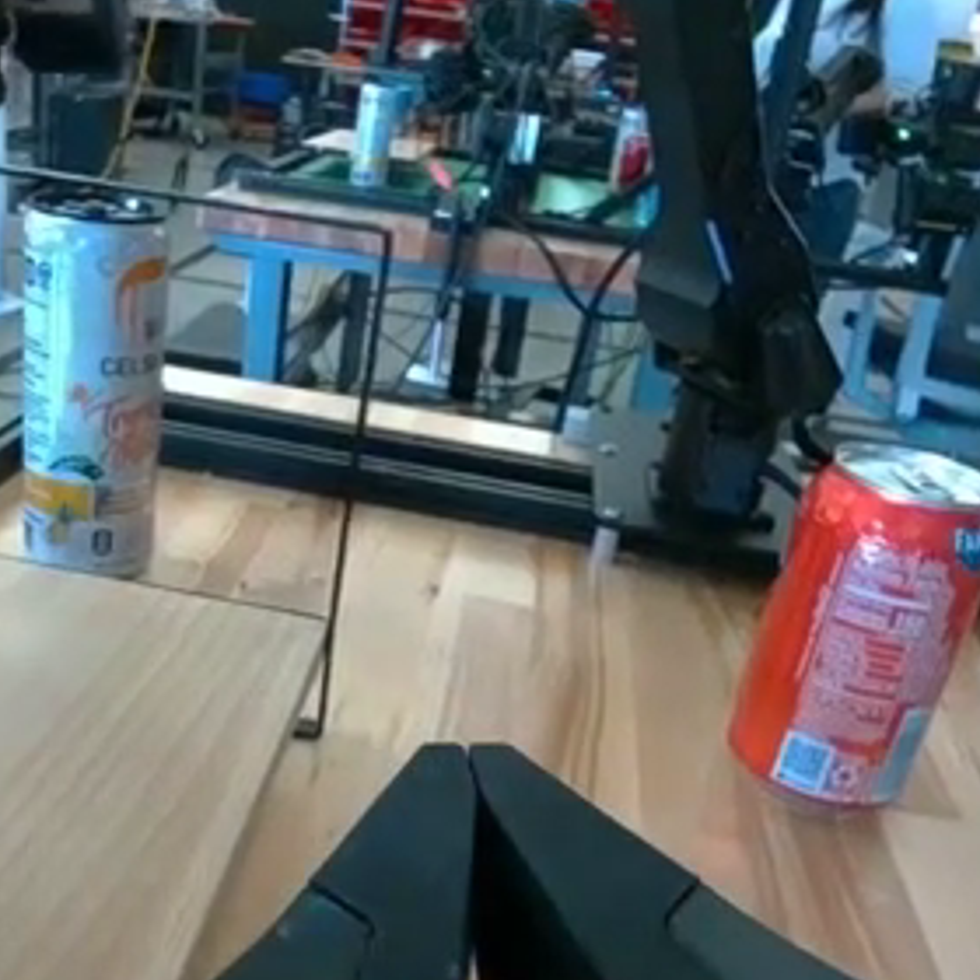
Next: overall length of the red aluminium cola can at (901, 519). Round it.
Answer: 13 centimeters
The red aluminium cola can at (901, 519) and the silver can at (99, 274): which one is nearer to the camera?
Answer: the red aluminium cola can
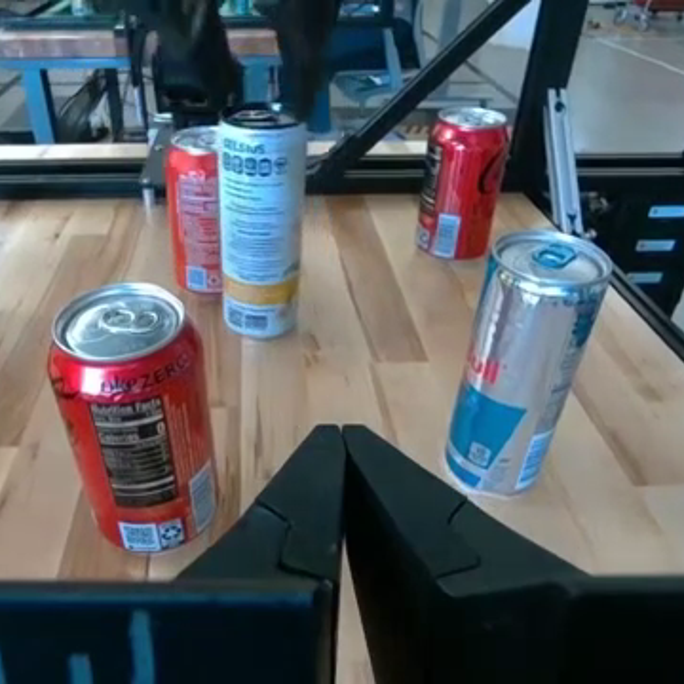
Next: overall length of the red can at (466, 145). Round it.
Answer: 13 centimeters
